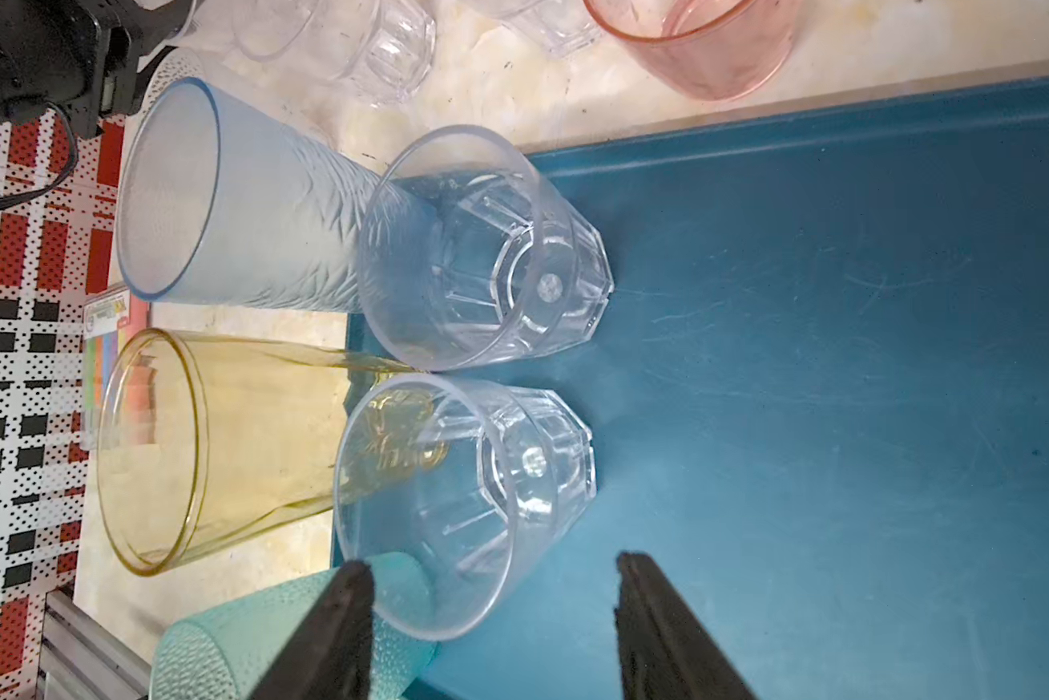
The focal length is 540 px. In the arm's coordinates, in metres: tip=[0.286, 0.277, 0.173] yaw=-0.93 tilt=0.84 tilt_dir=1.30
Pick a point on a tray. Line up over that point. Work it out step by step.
Tray: pixel (909, 380)
Where the gripper would land: (706, 488)
Offset right in the image ≈ 0.071 m
Offset up in the image ≈ 0.042 m
Image right, in the arm's axes = (cos(yaw), sin(yaw)) = (cos(-0.93), sin(-0.93)) = (0.598, -0.802)
Image up, in the arm's axes = (-sin(yaw), cos(yaw)) = (0.802, 0.598)
Move = offset right · image right + offset up · image up = 0.071 · (0.598, -0.802) + 0.042 · (0.802, 0.598) = (0.076, -0.032) m
New position = tip + move = (0.286, 0.277) + (0.076, -0.032) = (0.362, 0.245) m
Length of the move = √(0.076² + (-0.032)²) = 0.082 m
Already lined up (within 0.02 m)? 0.082 ≥ 0.02, so no
